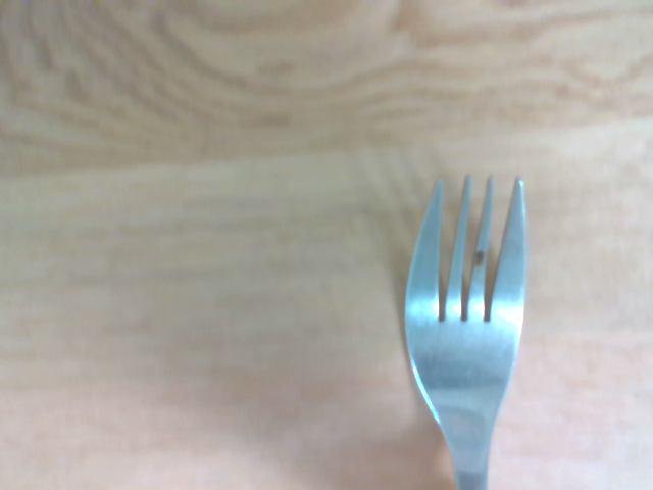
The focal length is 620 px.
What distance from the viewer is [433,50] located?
15.3cm

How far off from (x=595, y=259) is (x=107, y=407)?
0.409ft

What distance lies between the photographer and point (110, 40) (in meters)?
0.153

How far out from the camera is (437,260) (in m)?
0.151

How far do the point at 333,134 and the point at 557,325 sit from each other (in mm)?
72

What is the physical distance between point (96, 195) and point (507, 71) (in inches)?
4.15

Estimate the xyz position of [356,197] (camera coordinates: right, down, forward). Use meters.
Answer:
(0.007, -0.010, 0.153)

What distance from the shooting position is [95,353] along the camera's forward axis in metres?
0.153

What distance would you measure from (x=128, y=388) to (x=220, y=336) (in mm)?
26

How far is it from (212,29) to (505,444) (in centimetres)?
12.4

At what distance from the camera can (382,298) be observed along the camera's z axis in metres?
0.153

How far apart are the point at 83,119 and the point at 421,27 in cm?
8.6

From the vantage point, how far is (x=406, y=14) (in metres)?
0.153

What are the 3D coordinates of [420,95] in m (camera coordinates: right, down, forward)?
(0.023, -0.035, 0.153)

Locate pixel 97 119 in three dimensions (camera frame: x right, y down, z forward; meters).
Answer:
(-0.057, -0.029, 0.153)

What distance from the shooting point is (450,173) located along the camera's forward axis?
6.01 inches

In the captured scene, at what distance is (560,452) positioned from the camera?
15.2 cm

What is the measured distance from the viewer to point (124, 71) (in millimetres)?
153
